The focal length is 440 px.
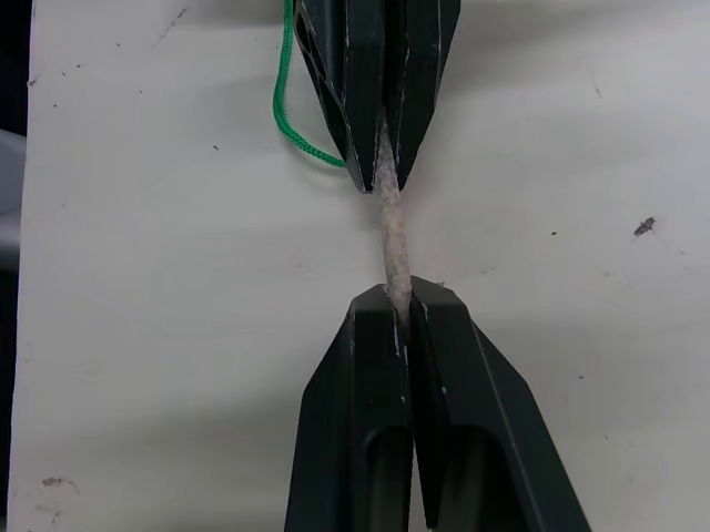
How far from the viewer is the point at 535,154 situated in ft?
0.383

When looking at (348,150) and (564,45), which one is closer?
(348,150)

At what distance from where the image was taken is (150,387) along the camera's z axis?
99 millimetres

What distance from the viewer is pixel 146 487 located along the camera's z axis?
9.2 cm

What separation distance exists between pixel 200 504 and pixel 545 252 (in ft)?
0.321

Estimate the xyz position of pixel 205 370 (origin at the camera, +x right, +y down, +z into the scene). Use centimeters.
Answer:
(-3.4, 2.5, 10.0)

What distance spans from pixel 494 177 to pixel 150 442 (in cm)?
10.4

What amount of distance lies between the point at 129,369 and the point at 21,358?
0.084 ft

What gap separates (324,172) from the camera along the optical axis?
0.113 metres

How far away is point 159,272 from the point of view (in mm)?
107

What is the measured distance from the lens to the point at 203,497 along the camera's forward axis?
91mm

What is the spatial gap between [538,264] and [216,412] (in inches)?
3.29

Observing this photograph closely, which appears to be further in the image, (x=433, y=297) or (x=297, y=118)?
(x=297, y=118)

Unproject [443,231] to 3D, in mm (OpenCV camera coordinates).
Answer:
(22, -8, 108)

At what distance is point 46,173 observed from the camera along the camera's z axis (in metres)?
0.116

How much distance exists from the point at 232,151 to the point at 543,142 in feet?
0.277

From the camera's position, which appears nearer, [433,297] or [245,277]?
[433,297]

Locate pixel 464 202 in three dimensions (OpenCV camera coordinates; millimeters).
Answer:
(28, -15, 111)

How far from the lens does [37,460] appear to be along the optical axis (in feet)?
0.308

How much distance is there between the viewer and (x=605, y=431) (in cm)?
9.5

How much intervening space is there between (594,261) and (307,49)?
0.085 m
